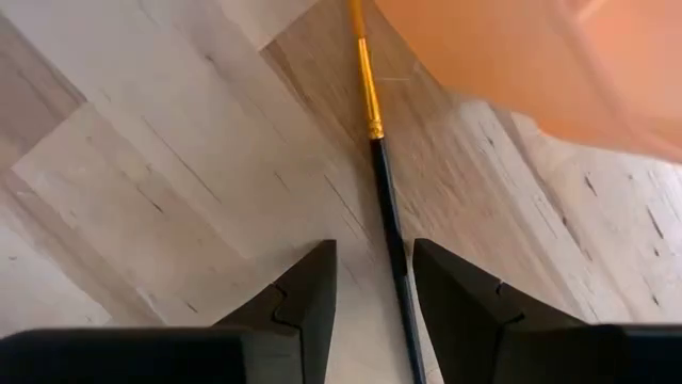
The yellow-ferruled brush seen at (379, 156) appears at a camera distance of 0.099 m.
In the wrist camera image, the vertical offset of the yellow-ferruled brush seen at (379, 156) from the gripper's pointing line is 0.031 m up.
